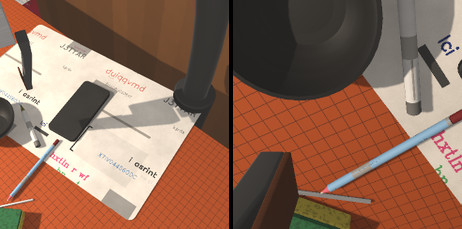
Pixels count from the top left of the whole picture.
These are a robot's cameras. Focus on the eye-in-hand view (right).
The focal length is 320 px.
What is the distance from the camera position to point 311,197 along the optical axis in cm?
31.3

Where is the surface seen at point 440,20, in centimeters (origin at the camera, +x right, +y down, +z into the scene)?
(6.4, -6.5, 21.2)

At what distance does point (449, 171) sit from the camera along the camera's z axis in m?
0.279

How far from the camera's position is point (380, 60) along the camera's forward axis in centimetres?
23.2

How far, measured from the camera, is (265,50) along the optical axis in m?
0.222

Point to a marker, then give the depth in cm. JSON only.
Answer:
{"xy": [409, 39], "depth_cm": 21.0}

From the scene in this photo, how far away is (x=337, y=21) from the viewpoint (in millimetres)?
216

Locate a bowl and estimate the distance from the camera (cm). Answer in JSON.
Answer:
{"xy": [287, 6], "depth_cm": 21.5}

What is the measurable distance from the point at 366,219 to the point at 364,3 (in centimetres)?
21.3

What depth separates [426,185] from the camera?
0.959 feet

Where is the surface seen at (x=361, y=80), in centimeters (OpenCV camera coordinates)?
(1.1, -2.6, 24.4)

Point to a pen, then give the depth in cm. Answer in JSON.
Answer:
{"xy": [397, 149], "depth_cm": 26.4}

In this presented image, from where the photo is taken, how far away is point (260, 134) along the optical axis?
280mm

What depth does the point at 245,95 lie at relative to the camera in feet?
0.858
